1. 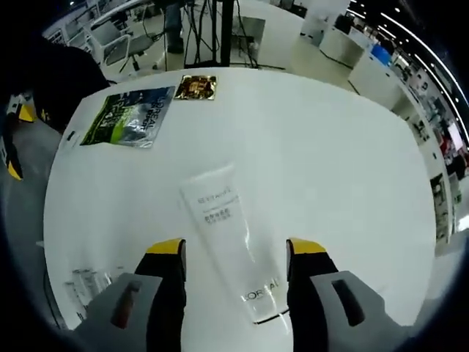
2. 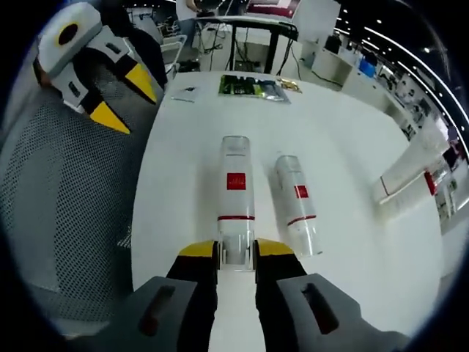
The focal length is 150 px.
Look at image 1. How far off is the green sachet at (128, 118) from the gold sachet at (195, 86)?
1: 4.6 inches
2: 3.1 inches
1: 4.6 inches
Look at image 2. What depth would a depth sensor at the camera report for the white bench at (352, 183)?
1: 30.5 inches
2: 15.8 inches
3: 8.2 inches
3: 8.2 inches
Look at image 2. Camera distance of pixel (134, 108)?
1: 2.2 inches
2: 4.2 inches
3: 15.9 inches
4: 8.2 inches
4: 8.2 inches
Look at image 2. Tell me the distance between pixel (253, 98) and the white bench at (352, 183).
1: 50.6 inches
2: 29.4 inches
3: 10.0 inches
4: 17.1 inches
3: 10.0 inches
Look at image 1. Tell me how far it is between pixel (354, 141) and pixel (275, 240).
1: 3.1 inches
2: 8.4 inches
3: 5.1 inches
2: 8.4 inches
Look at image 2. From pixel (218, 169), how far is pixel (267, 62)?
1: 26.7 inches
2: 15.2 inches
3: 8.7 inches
1: 26.7 inches
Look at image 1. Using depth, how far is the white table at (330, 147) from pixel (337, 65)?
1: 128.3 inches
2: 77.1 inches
1: 128.3 inches
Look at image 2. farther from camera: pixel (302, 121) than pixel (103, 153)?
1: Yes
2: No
1: Yes
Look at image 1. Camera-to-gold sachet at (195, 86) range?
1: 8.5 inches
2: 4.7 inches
1: 8.5 inches
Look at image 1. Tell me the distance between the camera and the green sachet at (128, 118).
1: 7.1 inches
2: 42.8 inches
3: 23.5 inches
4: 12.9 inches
1: 7.1 inches
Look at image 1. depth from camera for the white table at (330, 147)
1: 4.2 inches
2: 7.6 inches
2: 7.6 inches
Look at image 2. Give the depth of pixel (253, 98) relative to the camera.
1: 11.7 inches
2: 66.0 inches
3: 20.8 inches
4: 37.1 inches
1: 11.7 inches
